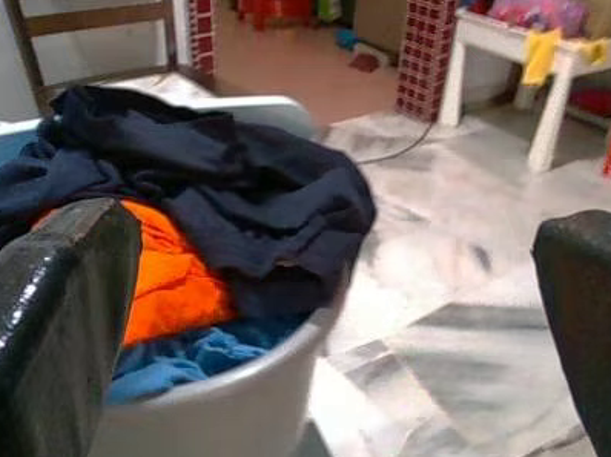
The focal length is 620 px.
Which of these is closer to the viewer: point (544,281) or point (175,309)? Point (544,281)
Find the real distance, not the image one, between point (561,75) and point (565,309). 195.1 centimetres
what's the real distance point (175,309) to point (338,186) 16.6 centimetres
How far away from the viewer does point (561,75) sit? 185.5 centimetres
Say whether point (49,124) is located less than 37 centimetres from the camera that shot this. No
